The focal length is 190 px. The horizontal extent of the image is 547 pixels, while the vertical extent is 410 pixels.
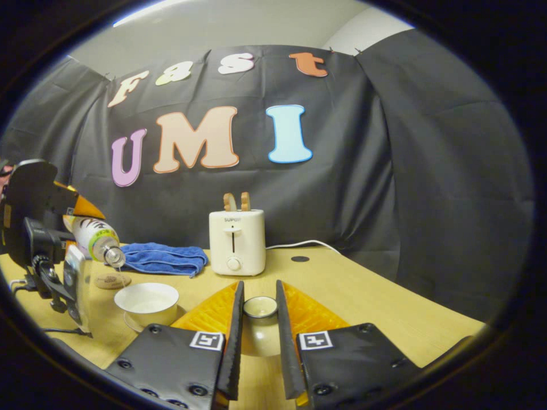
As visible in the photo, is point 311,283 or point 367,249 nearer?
point 311,283

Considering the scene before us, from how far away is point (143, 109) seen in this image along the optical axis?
2.214 ft

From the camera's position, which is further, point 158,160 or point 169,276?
point 158,160

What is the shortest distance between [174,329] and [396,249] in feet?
2.709

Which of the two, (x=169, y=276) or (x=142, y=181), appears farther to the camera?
(x=142, y=181)

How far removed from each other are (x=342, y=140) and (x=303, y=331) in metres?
0.795

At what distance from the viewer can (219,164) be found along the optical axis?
731mm

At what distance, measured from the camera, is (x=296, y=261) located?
0.573 metres

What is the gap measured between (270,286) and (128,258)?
41.1 centimetres

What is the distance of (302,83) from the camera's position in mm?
740

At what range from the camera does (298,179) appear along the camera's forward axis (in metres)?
0.739

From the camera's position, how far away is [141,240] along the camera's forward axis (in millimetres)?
696

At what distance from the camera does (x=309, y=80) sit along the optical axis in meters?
0.738

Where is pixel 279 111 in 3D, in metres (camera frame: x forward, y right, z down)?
(0.742, 0.033, -0.490)

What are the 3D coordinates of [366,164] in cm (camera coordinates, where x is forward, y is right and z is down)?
(68.8, 39.6, -19.6)

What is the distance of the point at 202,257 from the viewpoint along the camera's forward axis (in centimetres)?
52.3

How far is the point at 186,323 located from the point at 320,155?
2.554ft

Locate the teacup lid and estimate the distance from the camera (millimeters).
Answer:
[260,319], 104 millimeters
